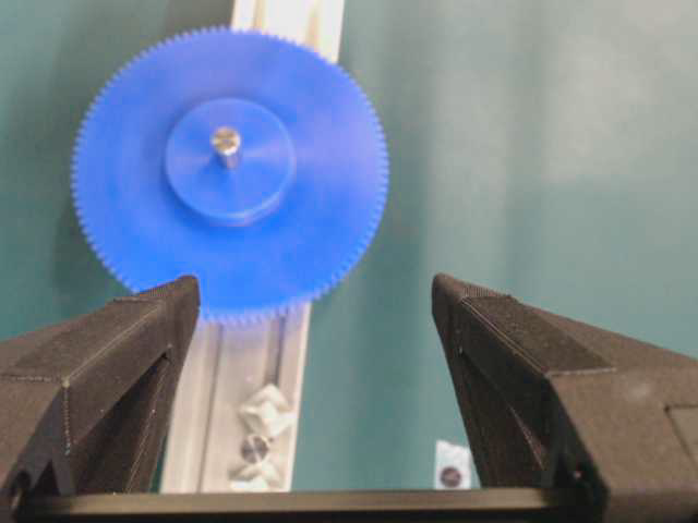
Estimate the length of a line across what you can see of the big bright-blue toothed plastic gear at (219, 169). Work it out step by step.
Real size ≈ 15.7 cm
Opposite edges: (84, 118), (376, 228)
Size in pixels = √((376 − 84)² + (228 − 118)²) = 312 px
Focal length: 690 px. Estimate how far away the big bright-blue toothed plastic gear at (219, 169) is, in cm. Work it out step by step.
Depth = focal length × real size / size in pixels = 690 × 15.7 / 312 = 34.7 cm
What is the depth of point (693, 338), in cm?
39.2
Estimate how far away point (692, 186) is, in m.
0.418
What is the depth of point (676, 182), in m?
0.417
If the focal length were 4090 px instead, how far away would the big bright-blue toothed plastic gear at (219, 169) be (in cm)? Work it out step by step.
Depth = focal length × real size / size in pixels = 4090 × 15.7 / 312 = 205.8 cm
